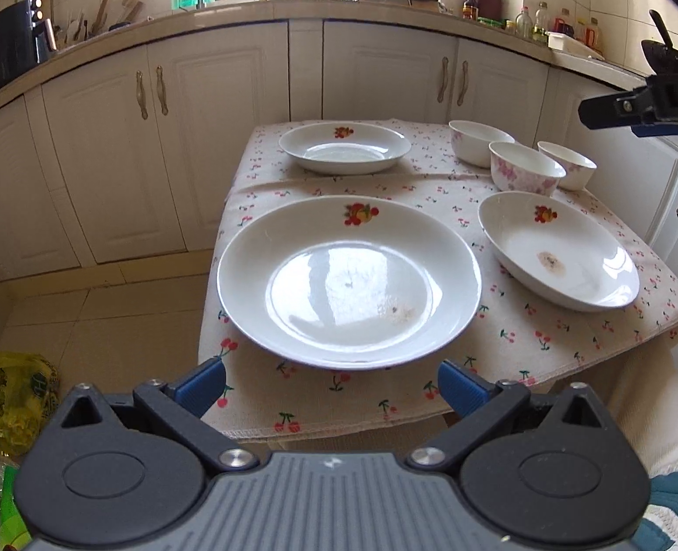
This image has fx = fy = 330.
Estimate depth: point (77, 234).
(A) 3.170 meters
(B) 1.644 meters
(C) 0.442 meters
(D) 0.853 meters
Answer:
(D) 0.853 meters
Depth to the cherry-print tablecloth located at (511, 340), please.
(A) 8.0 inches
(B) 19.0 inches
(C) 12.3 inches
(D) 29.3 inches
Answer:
(A) 8.0 inches
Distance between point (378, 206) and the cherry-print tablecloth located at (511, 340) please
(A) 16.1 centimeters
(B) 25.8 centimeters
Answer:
(A) 16.1 centimeters
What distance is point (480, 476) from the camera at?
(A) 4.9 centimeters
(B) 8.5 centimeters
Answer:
(A) 4.9 centimeters
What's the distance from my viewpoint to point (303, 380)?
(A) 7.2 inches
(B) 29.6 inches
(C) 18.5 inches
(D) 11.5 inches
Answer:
(A) 7.2 inches
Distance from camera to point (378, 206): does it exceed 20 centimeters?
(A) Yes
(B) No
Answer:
(A) Yes
